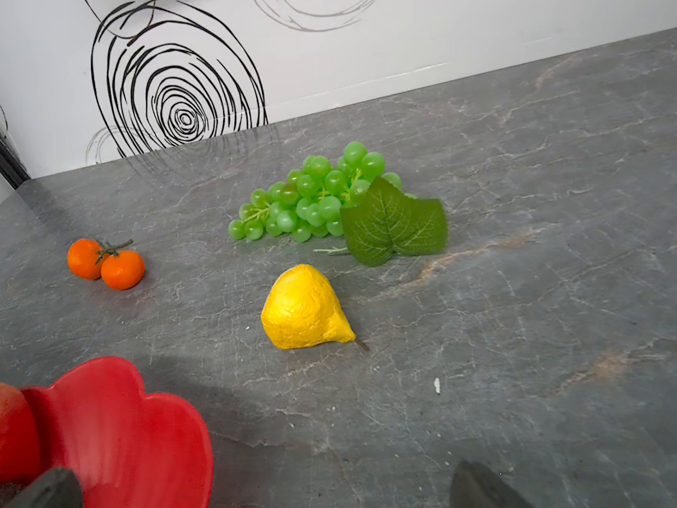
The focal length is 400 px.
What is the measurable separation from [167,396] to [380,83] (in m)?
0.481

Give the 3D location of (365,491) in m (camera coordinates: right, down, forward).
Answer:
(0.012, 0.117, 0.215)

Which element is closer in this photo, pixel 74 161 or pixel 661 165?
pixel 661 165

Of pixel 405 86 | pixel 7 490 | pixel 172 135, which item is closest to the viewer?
pixel 7 490

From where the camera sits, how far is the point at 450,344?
0.267 m

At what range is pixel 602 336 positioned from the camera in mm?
253

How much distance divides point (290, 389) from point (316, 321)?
0.049m

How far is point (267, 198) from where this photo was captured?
38.7 centimetres

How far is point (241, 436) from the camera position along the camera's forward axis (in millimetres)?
247

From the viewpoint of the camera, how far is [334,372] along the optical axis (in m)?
0.268

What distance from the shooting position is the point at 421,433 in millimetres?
232

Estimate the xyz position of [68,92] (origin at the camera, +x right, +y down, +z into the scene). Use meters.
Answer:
(-0.485, -0.273, 0.636)

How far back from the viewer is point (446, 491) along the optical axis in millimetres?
210

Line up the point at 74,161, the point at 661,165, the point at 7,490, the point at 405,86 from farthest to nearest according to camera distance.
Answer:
1. the point at 74,161
2. the point at 405,86
3. the point at 661,165
4. the point at 7,490

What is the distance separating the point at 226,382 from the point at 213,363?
2.2 cm

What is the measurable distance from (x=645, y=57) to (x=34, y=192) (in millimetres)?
877

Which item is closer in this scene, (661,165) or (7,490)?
(7,490)

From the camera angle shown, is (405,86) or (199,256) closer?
(199,256)

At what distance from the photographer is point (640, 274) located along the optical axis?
27.7cm

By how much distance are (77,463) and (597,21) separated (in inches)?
25.25

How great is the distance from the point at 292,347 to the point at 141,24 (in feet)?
1.790

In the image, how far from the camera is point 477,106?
0.457 m

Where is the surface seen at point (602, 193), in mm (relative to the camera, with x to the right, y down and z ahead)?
(184, -40, 329)
